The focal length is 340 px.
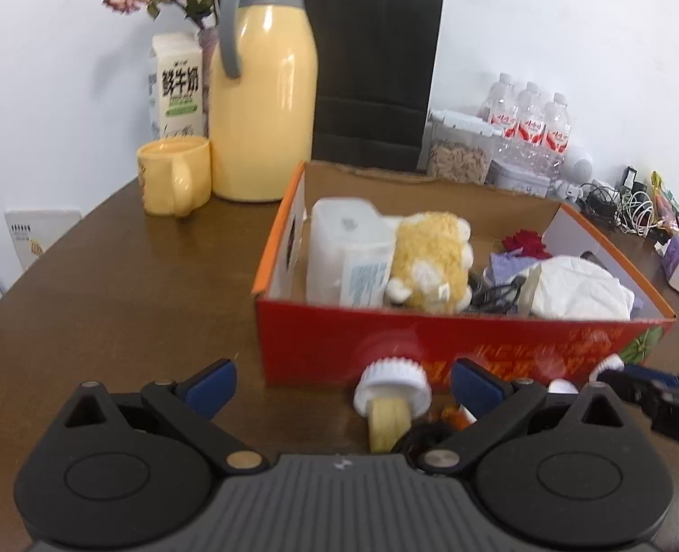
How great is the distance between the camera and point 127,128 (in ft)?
1.926

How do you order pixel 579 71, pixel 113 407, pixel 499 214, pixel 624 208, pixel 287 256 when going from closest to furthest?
pixel 113 407 → pixel 287 256 → pixel 499 214 → pixel 579 71 → pixel 624 208

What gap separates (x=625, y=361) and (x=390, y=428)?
20.9cm

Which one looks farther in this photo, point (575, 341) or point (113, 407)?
point (575, 341)

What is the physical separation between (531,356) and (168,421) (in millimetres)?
196

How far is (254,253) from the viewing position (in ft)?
1.042

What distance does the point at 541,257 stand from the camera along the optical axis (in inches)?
12.87

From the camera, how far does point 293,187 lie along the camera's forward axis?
10.69 inches

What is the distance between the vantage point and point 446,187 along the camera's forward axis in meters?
0.353

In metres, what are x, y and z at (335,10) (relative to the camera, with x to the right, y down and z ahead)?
(-0.007, -0.400, 0.394)

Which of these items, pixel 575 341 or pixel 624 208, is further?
pixel 624 208

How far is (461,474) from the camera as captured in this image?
5.6 centimetres

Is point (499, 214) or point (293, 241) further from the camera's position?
point (499, 214)

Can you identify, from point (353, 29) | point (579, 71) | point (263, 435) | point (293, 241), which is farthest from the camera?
point (579, 71)

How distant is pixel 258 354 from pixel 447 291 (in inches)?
5.11

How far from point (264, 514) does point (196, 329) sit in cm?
20.7

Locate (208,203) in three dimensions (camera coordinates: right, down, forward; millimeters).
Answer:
(-169, -93, 404)

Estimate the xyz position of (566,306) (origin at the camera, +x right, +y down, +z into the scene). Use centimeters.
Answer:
(17.8, 2.4, 22.1)

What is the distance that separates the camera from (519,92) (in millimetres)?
519

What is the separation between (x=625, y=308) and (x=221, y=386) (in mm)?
273

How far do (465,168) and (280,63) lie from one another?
32.6 centimetres

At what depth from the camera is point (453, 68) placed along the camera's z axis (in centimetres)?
51.7

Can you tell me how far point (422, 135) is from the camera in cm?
48.8
